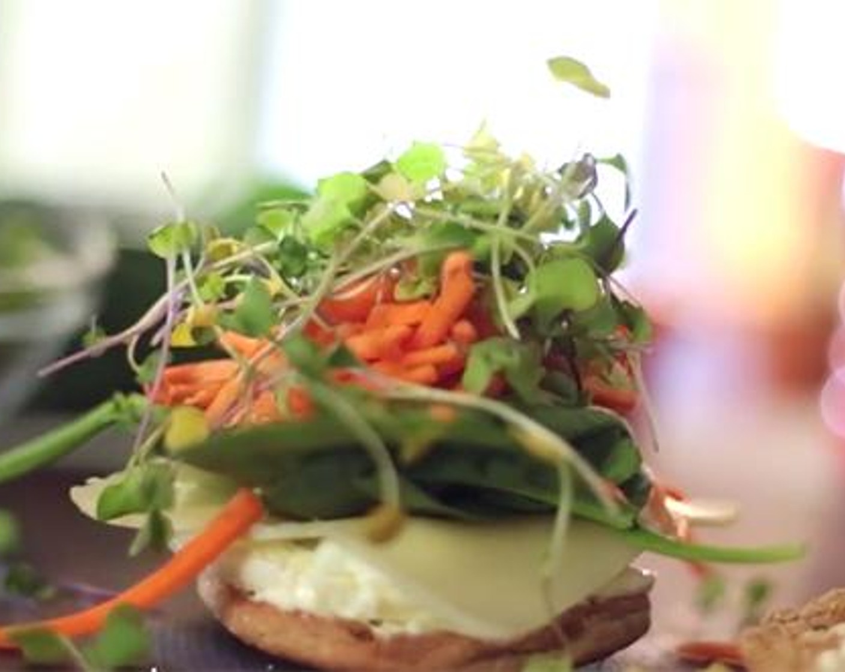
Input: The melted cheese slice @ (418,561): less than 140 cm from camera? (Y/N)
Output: Y.
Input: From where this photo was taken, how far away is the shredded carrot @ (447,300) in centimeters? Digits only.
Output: 61.3
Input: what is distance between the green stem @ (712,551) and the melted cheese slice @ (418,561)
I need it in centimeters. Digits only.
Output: 6.5
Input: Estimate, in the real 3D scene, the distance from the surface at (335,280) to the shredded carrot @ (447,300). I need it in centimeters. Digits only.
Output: 2.9
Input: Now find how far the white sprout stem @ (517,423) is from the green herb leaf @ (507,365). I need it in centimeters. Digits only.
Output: 3.1
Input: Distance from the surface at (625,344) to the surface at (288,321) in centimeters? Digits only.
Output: 7.6
